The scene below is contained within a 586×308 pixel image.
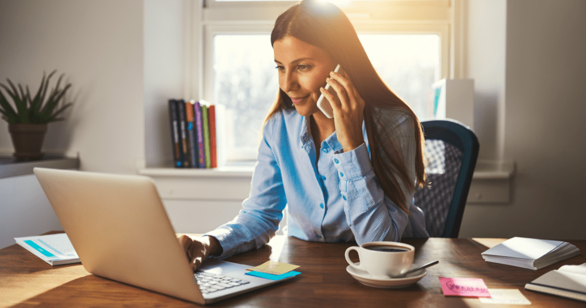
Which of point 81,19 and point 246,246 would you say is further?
point 81,19

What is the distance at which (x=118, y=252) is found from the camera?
2.17 ft

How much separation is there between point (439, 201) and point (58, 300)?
3.66 ft

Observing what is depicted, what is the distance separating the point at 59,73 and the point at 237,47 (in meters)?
0.91

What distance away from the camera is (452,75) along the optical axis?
222 cm

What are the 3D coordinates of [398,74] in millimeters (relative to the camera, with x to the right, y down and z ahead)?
(567, -431, 2250)

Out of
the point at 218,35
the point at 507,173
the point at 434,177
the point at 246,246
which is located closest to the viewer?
the point at 246,246

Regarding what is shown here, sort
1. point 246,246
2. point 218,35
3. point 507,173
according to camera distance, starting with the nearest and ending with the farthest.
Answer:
point 246,246, point 507,173, point 218,35

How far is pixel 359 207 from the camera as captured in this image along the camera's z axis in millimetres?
1026

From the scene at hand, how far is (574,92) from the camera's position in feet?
6.25

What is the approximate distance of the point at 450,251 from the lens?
938 mm

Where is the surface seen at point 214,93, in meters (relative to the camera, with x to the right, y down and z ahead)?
(-0.44, -0.34, 2.35)

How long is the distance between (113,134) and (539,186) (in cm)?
205

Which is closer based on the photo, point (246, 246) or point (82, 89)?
point (246, 246)

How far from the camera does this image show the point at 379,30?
222 cm

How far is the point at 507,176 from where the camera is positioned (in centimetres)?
190

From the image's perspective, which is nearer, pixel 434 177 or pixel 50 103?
pixel 434 177

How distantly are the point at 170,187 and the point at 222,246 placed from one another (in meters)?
1.27

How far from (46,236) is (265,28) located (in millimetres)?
1584

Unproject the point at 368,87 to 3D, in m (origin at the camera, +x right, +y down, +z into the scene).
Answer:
(0.21, -0.18, 1.15)

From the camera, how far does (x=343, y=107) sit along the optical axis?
1054 millimetres

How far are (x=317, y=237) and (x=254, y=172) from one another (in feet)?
0.86

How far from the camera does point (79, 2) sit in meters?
2.03
